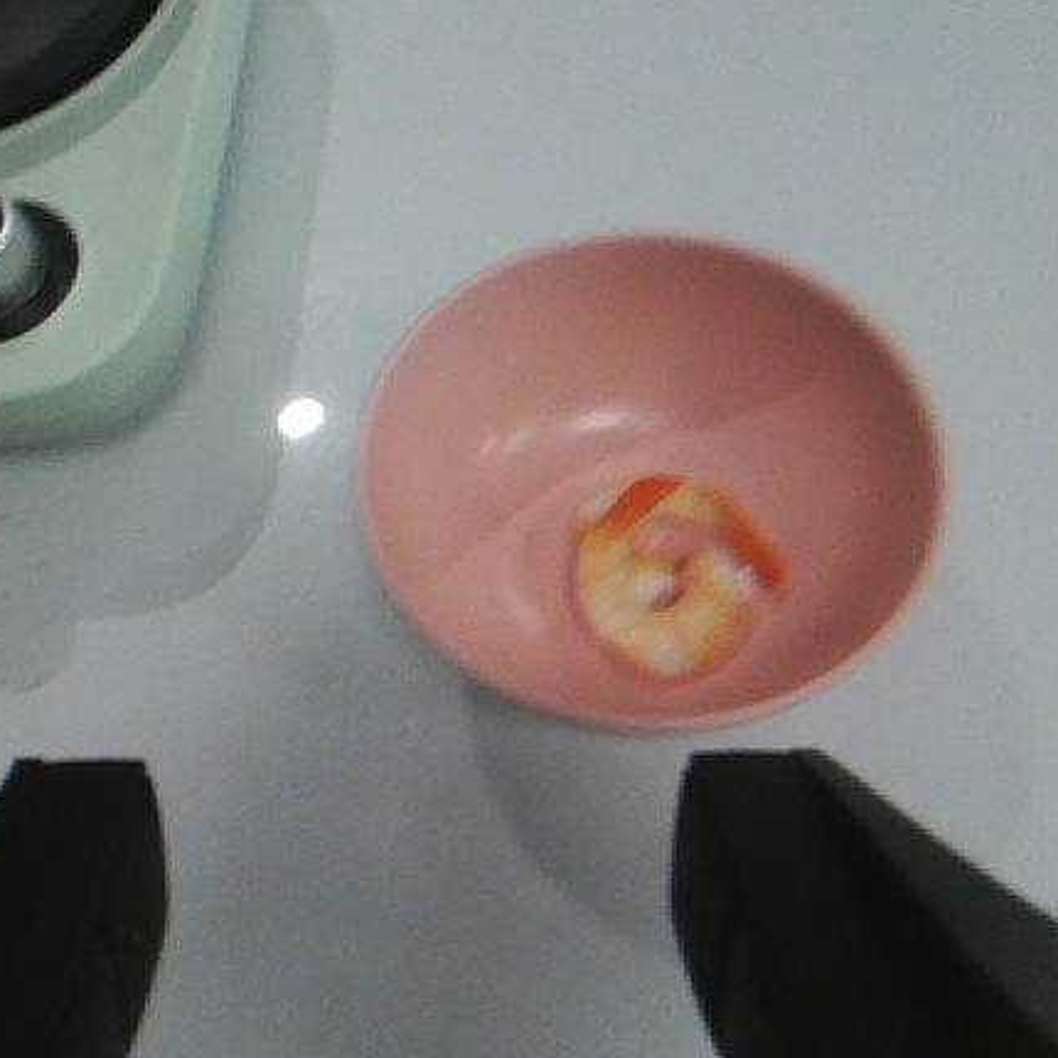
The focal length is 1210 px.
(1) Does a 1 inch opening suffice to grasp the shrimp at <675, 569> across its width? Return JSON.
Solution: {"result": false}
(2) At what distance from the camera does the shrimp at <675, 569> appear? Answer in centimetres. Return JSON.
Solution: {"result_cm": 31.4}
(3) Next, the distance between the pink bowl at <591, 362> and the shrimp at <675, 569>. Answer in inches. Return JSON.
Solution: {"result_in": 2.4}
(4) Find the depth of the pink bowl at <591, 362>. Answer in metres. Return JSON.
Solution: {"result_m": 0.329}
